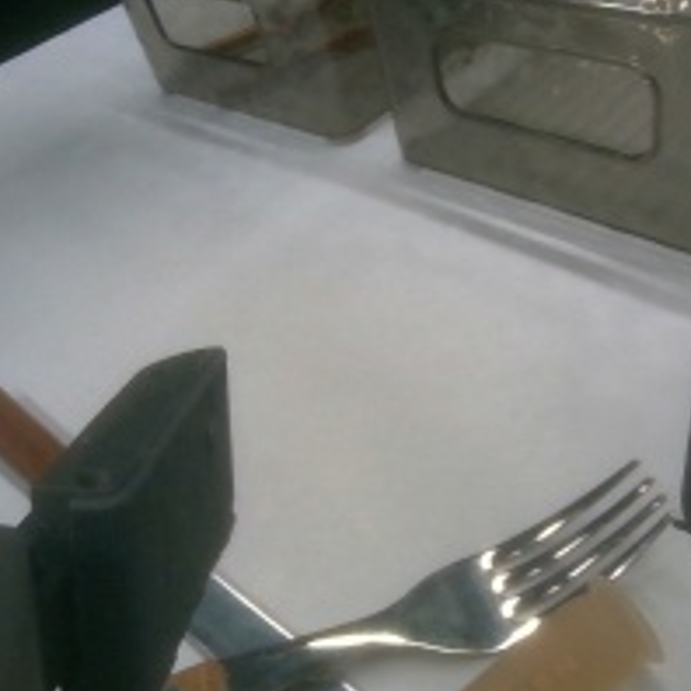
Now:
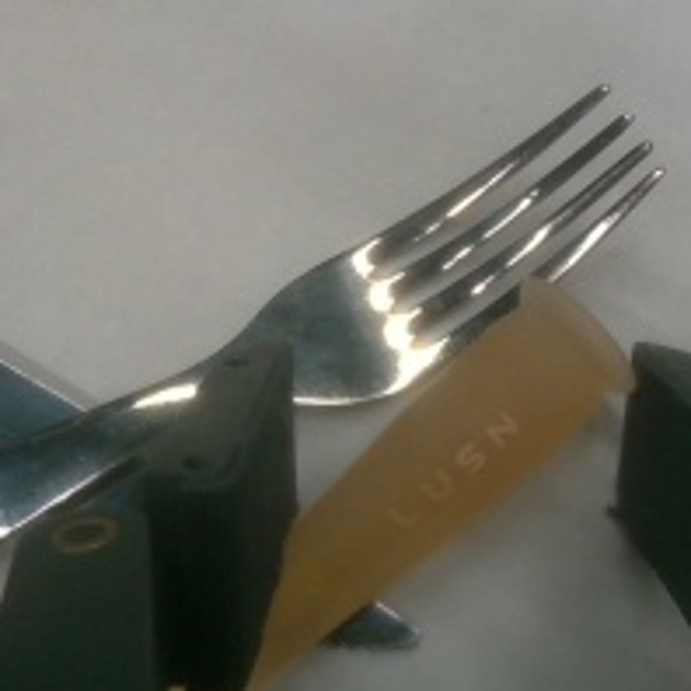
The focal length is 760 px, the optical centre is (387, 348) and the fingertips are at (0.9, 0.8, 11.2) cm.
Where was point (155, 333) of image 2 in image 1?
[345, 595]
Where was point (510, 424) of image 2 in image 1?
[572, 664]
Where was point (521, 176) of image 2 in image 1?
[581, 518]
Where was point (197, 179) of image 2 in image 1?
[384, 502]
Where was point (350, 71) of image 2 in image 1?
[485, 443]
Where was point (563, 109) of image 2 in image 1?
[611, 474]
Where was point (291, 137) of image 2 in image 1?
[445, 481]
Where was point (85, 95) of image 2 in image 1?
[321, 449]
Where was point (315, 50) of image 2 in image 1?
[465, 430]
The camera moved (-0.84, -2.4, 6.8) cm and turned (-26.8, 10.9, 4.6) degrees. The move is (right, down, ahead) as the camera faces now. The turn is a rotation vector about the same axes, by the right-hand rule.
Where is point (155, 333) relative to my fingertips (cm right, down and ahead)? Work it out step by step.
In image 1: (345, 595)
Lens distortion: small
Corrected for the turn = (345, 595) rotated by (26.8, -10.9, -4.6) degrees = (204, 240)
Parallax in y = 240 - 333 = -93 px
Pixels from centre = 240 - 348 = -108 px
Depth = (focal length * move down - pixels from centre * move ahead) / parallax = (760 * (-2.4) - (-108) * 6.8) / (-93) = (-1824 - (-734.4)) / (-93) = -1089.6 / (-93) = 11.7 cm
Right of the camera = (x - centre x) * depth / focal length = (155 - 387) * 11.7 / 760 = -3.6 cm
Down from the camera = (y - centre y) * depth / focal length = (333 - 348) * 11.7 / 760 = -0.2 cm
Offset = (right, down, depth) - fingertips = (-3.6, -0.2, 11.7) - (0.9, 0.8, 11.2) = (-4.5, -1.0, 0.5) cm
Between the fingers? maybe
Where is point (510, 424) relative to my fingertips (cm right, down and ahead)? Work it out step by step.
In image 1: (572, 664)
Lens distortion: small
Corrected for the turn = (572, 664) rotated by (26.8, -10.9, -4.6) degrees = (423, 280)
Parallax in y = 280 - 424 = -144 px
Pixels from centre = 280 - 348 = -68 px
Depth = (focal length * move down - pixels from centre * move ahead) / parallax = (760 * (-2.4) - (-68) * 6.8) / (-144) = (-1824 - (-462.4)) / (-144) = -1361.6 / (-144) = 9.5 cm
Right of the camera = (x - centre x) * depth / focal length = (510 - 387) * 9.5 / 760 = 1.5 cm
Down from the camera = (y - centre y) * depth / focal length = (424 - 348) * 9.5 / 760 = 0.9 cm
Offset = (right, down, depth) - fingertips = (1.5, 0.9, 9.5) - (0.9, 0.8, 11.2) = (0.6, 0.1, -1.7) cm
Between the fingers? yes
